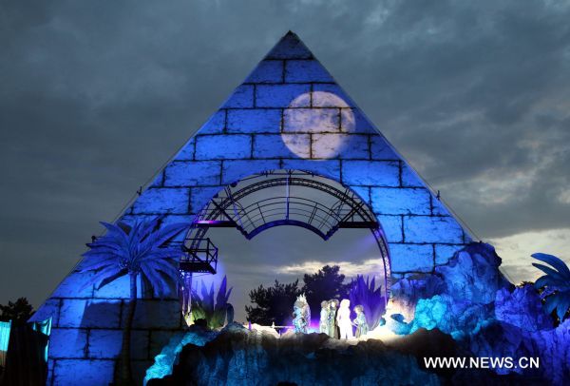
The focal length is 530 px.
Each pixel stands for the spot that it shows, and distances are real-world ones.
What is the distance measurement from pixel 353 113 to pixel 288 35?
142 inches

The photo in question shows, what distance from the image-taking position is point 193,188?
51.6 ft

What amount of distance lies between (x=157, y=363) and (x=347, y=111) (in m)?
9.05

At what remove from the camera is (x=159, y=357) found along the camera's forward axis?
1299cm

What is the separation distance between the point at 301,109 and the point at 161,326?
760cm

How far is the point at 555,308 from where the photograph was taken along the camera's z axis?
47.7 feet

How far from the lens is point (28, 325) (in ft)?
44.4

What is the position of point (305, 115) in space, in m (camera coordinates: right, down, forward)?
(0.63, -2.39, 16.28)

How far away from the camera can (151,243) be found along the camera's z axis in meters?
14.3

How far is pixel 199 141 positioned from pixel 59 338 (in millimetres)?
6874

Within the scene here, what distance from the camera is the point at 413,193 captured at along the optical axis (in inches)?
613

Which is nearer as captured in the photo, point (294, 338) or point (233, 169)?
point (294, 338)

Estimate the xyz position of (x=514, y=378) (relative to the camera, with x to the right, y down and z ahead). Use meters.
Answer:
(4.85, 3.93, 11.16)

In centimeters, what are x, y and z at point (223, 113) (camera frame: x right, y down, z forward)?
(-191, -248, 1647)

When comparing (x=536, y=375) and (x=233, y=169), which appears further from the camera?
(x=233, y=169)

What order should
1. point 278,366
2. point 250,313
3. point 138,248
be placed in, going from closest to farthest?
point 278,366
point 138,248
point 250,313

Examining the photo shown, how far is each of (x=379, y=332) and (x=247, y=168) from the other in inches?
240

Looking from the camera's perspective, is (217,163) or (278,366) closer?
(278,366)

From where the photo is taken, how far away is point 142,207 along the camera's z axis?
615 inches

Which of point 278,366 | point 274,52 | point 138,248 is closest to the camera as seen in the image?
point 278,366

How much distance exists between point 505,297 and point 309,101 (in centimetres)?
795

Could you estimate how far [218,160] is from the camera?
52.4 feet

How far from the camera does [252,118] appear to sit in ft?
53.6
